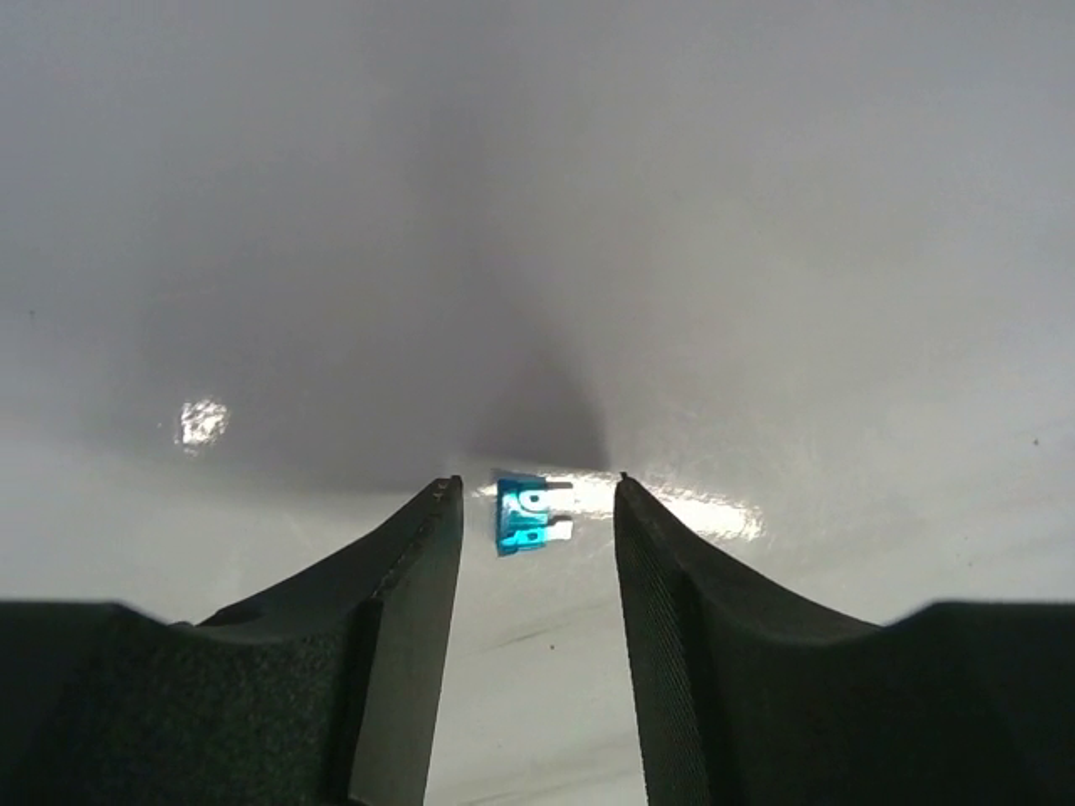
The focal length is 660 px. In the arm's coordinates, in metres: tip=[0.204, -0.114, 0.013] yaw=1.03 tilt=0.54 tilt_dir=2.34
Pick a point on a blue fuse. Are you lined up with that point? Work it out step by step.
Blue fuse: pixel (528, 499)
Spot straight below the gripper: (506, 468)
Error right in the image ≈ 0.005 m
Error up in the image ≈ -0.008 m
Image right, in the arm's axes = (cos(yaw), sin(yaw)) = (cos(1.03), sin(1.03)) = (0.515, 0.857)
Image up, in the arm's axes = (-sin(yaw), cos(yaw)) = (-0.857, 0.515)
Move = error right × image right + error up × image up = 0.005 × (0.515, 0.857) + (-0.008) × (-0.857, 0.515) = (0.009, 0.000) m
New position = tip + move = (0.204, -0.114) + (0.009, 0.000) = (0.213, -0.114) m
Distance to move = √(0.009² + 0.000²) = 0.009 m
Lined up (within 0.02 m)? 0.009 < 0.02, so yes
